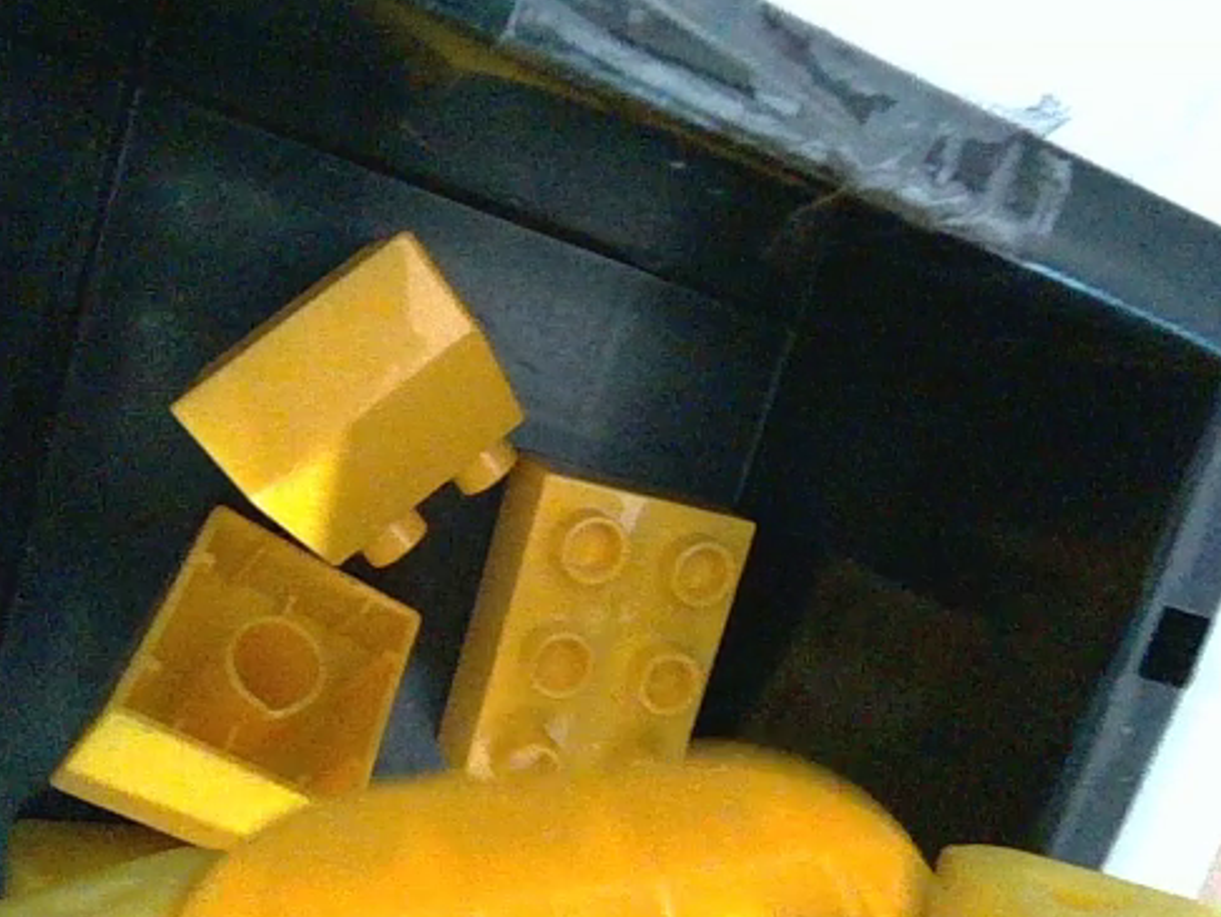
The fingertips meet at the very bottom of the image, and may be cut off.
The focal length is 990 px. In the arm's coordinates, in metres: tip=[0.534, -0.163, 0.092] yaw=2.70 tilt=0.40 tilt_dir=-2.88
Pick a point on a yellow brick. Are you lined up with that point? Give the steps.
Yellow brick: at (219, 659)
Where the gripper would land: (584, 899)
Error right in the picture ≈ -0.033 m
Error up in the picture ≈ 0.011 m
Picture right, in the arm's axes = (cos(yaw), sin(yaw)) = (cos(2.70), sin(2.70)) = (-0.904, 0.427)
Picture up, in the arm's axes = (-sin(yaw), cos(yaw)) = (-0.427, -0.904)
Move = error right × picture right + error up × picture up = -0.033 × (-0.904, 0.427) + 0.011 × (-0.427, -0.904) = (0.025, -0.024) m
New position = tip + move = (0.534, -0.163) + (0.025, -0.024) = (0.559, -0.187) m
Length of the move = √(0.025² + (-0.024)²) = 0.035 m
Lined up (within 0.02 m)? 0.035 ≥ 0.02, so no
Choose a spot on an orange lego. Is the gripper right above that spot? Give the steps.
Orange lego: at (609, 584)
Where the gripper would land: (584, 899)
Error right in the picture ≈ 0.019 m
Error up in the picture ≈ 0.019 m
Picture right, in the arm's axes = (cos(yaw), sin(yaw)) = (cos(2.70), sin(2.70)) = (-0.904, 0.427)
Picture up, in the arm's axes = (-sin(yaw), cos(yaw)) = (-0.427, -0.904)
Move = error right × picture right + error up × picture up = 0.019 × (-0.904, 0.427) + 0.019 × (-0.427, -0.904) = (-0.025, -0.009) m
New position = tip + move = (0.534, -0.163) + (-0.025, -0.009) = (0.509, -0.172) m
Length of the move = √((-0.025)² + (-0.009)²) = 0.027 m
Lined up (within 0.02 m)? 0.027 ≥ 0.02, so no
